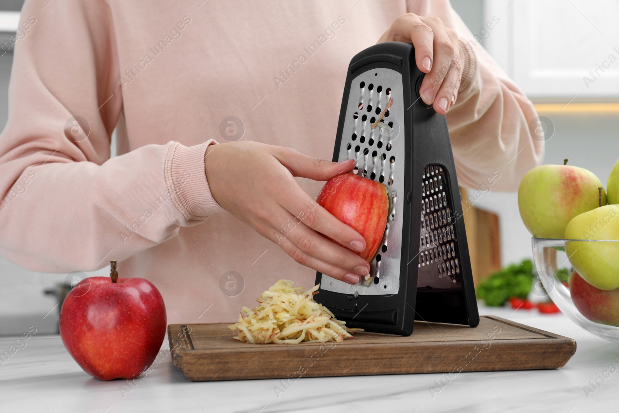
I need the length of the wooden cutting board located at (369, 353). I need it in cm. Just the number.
29.5

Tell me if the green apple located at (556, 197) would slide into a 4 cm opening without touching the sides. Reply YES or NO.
NO

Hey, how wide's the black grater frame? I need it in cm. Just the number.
13.0

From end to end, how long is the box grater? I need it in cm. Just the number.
24.2

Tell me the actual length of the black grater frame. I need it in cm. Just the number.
23.9

